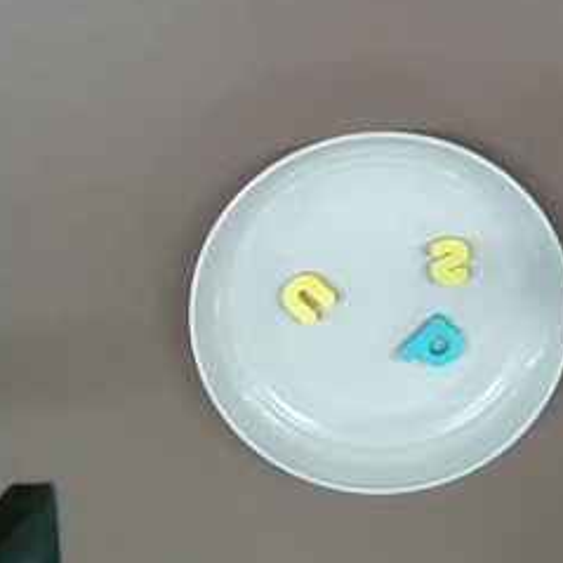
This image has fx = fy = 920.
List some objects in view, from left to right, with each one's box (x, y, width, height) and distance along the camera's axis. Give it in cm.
- yellow letter: [280, 273, 57, 52]; 48.6 cm
- blue letter: [400, 316, 64, 51]; 49.4 cm
- yellow letter: [429, 238, 42, 47]; 47.9 cm

